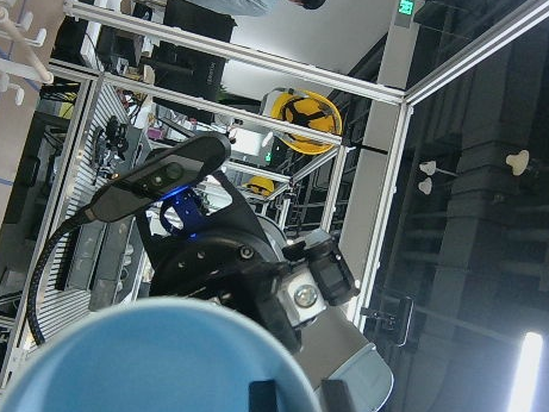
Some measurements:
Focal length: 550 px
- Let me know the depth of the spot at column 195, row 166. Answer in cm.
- 31.4 centimeters
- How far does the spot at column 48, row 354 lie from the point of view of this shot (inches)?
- 5.8 inches
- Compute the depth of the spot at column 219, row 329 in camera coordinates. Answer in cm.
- 16.2 centimeters
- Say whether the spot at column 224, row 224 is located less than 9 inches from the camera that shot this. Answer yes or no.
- No
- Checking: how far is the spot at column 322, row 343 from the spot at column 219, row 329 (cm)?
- 27.4 centimeters
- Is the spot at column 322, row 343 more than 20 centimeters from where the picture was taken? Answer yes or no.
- Yes
